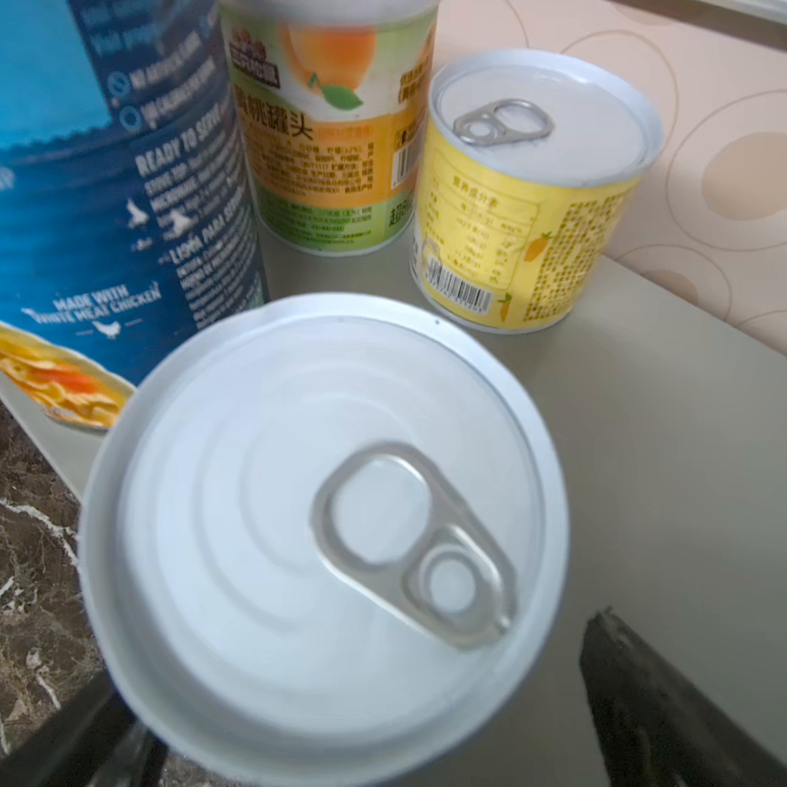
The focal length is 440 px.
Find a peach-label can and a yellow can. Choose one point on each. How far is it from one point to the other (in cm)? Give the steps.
Peach-label can: pixel (328, 63), depth: about 13.1 cm
Yellow can: pixel (546, 135), depth: about 13.5 cm
Difference across the image: about 6.9 cm
Depth difference = 13.5 - 13.1 = 0.4 cm
Distance = sqrt(difference across the image^2 + depth difference^2) = sqrt(6.9^2 + 0.4^2) = 6.9 cm
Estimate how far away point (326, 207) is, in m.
0.170
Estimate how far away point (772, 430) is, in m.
0.156
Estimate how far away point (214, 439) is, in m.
0.076
